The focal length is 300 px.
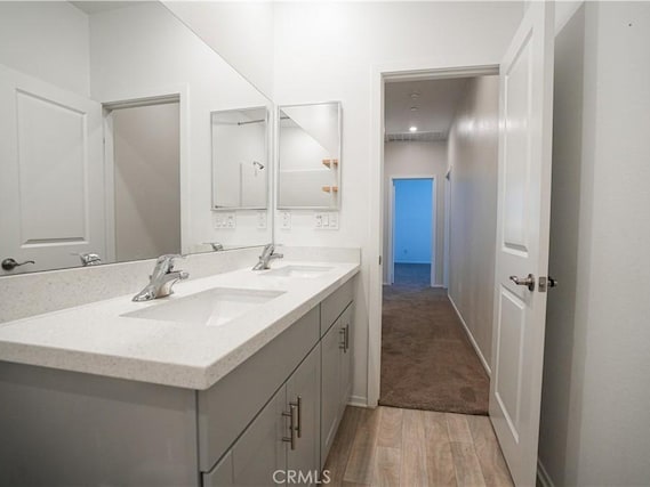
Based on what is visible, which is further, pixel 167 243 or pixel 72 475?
pixel 167 243

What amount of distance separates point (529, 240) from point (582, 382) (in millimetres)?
524

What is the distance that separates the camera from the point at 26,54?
744mm

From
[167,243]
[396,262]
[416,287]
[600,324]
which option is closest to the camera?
[600,324]

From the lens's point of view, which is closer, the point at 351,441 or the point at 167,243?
the point at 167,243

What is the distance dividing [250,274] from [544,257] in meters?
1.28

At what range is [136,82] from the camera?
1.04m

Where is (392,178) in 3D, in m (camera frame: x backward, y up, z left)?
(-5.63, 1.24, -1.29)

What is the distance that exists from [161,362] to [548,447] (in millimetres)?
1566

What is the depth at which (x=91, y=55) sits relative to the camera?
884mm

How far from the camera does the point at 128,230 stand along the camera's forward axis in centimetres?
104

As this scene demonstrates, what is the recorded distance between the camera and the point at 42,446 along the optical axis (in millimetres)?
634

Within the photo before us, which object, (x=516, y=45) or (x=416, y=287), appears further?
(x=416, y=287)

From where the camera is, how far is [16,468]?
0.66 metres

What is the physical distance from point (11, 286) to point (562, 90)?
1.90 m

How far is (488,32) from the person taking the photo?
1.64 meters

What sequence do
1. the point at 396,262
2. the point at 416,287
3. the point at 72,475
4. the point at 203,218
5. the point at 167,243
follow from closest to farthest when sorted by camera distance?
the point at 72,475
the point at 167,243
the point at 203,218
the point at 416,287
the point at 396,262

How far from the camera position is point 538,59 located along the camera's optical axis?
3.56 ft

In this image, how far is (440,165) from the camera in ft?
17.8

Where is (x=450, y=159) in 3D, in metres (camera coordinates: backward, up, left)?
(-4.73, 1.36, -2.03)

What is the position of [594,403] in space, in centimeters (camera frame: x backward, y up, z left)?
(-92, -51, -86)

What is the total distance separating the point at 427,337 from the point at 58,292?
9.59 ft

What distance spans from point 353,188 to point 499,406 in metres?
1.43
